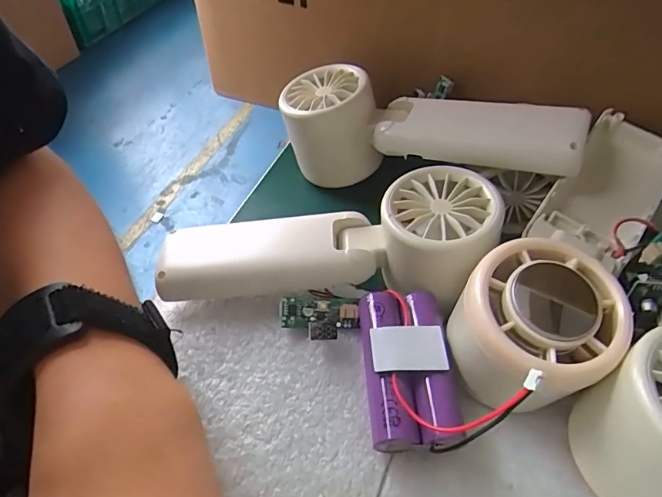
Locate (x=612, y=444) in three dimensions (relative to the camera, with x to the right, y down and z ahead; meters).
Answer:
(0.096, 0.067, 0.158)

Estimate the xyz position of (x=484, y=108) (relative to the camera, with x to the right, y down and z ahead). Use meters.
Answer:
(0.083, -0.076, 0.251)

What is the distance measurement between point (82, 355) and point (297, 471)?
0.09 meters

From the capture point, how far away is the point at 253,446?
18.7cm

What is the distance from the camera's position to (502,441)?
7.43 inches

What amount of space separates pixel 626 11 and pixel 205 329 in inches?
11.58

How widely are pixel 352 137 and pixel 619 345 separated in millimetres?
169

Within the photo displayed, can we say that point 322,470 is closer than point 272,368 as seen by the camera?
Yes

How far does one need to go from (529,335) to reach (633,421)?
3.9 cm

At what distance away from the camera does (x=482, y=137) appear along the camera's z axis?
9.39 inches

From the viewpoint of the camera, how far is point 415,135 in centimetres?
24.9

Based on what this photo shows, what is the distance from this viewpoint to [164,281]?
0.22 metres

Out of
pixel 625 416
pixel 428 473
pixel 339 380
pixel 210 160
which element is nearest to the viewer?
pixel 625 416

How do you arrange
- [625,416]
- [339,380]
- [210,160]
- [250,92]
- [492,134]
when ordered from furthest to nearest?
[210,160], [250,92], [492,134], [339,380], [625,416]

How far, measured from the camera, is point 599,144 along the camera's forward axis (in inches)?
9.71

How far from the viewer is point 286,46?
0.977ft

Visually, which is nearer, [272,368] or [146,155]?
[272,368]

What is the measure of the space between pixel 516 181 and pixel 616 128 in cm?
5.9

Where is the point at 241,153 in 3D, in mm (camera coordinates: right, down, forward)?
(-269, -284, 1398)

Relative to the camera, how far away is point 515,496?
0.577 feet

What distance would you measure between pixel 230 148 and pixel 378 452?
53.63 inches

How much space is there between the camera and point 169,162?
1444 mm

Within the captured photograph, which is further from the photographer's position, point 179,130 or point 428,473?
point 179,130
